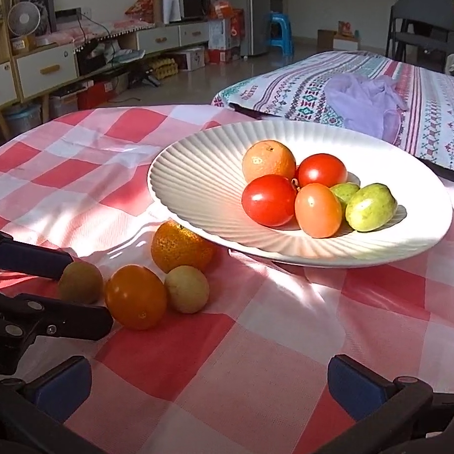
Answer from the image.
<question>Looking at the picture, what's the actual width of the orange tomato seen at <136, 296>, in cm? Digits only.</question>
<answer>3</answer>
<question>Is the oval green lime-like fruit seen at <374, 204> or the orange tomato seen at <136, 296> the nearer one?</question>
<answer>orange tomato</answer>
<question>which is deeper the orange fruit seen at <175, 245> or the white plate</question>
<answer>white plate</answer>
